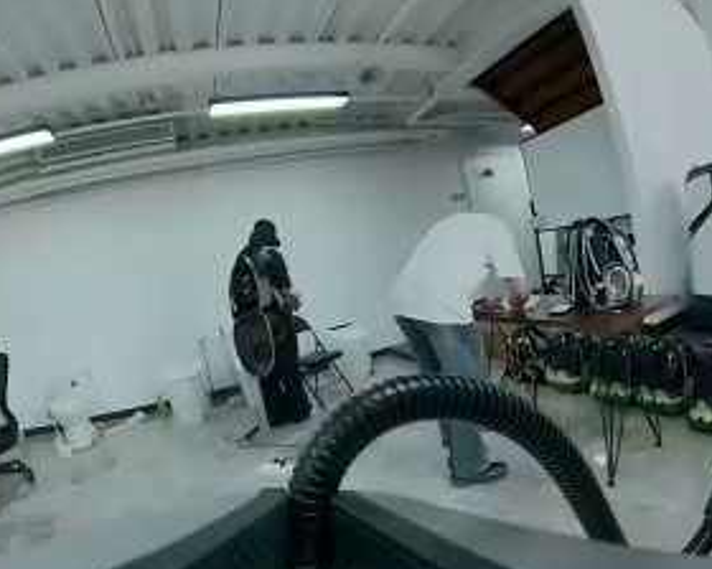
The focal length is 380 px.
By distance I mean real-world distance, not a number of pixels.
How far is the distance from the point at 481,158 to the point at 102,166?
4.474 metres

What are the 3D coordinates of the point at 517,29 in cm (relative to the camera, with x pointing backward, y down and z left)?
(-253.7, -190.6, -125.4)

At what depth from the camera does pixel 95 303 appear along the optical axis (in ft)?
10.844

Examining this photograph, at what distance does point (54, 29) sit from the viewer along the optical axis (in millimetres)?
1628

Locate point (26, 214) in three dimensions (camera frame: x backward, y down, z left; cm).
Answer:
(-304.1, -76.9, 334.0)

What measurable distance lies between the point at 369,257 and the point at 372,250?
0.317 ft

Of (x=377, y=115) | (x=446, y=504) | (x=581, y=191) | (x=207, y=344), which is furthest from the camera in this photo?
(x=377, y=115)

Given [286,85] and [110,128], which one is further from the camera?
[286,85]

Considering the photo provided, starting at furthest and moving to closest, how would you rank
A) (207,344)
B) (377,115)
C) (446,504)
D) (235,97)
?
(377,115) > (207,344) > (235,97) > (446,504)

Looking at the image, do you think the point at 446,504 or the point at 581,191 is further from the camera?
the point at 581,191

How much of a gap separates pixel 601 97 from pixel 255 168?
11.443ft

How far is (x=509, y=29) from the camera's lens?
2527 mm

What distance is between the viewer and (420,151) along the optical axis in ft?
15.675

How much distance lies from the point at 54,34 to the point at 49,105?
0.647 metres

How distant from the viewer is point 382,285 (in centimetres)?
449.4

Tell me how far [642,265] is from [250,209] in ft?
11.540

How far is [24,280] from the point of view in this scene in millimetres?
3014

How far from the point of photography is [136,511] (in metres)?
1.718

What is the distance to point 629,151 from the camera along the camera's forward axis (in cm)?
225.0

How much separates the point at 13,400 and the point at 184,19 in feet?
12.829

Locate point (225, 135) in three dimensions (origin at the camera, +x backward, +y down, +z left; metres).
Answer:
(-3.978, -1.694, 1.433)

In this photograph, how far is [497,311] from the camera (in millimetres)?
2036

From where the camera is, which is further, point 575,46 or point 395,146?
point 395,146
